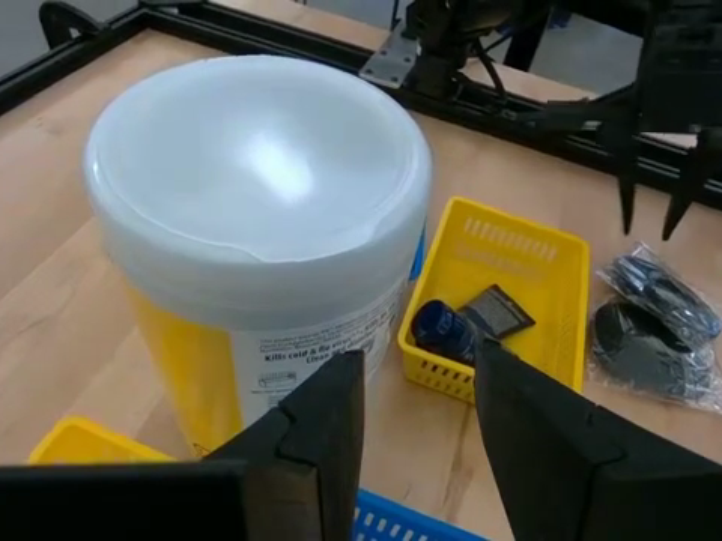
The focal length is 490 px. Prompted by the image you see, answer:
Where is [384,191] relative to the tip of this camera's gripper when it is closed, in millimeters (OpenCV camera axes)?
(-6, -43, 31)

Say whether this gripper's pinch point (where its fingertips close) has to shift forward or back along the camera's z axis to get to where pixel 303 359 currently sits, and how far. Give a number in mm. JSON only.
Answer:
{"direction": "forward", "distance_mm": 44}

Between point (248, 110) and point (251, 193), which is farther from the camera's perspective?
point (248, 110)

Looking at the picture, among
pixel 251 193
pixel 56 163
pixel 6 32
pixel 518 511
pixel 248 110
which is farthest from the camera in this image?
pixel 6 32

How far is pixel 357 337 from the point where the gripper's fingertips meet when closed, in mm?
53

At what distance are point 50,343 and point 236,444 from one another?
0.323 meters

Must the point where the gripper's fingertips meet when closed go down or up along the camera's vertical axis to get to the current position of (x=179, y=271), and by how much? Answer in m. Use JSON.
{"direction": "up", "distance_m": 0.020}

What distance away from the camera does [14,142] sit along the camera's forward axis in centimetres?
44.4

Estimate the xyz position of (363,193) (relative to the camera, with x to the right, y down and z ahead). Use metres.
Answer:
(0.001, -0.022, 0.139)

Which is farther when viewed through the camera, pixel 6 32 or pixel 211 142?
pixel 6 32

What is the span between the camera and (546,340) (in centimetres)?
36.4

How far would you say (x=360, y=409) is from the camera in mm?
90

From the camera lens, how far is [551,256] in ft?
1.251

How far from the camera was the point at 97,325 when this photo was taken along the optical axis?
337mm

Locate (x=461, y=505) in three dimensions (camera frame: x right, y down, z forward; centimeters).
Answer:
(6.0, 14.2, 28.9)

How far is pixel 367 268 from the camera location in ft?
0.438

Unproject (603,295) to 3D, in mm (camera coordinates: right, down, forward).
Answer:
(210, 22, 414)

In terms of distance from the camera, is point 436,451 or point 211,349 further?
point 436,451

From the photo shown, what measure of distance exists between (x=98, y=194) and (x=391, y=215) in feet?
0.255

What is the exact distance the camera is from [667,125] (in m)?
0.307

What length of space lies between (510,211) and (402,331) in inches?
9.25

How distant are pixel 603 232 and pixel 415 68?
10.67 inches

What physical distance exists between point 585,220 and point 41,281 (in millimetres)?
473

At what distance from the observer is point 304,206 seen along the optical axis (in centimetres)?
13.2

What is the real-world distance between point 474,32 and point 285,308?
473 millimetres

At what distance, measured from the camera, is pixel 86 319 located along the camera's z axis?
339mm

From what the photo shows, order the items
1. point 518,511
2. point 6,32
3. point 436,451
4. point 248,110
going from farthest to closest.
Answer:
point 6,32, point 436,451, point 248,110, point 518,511
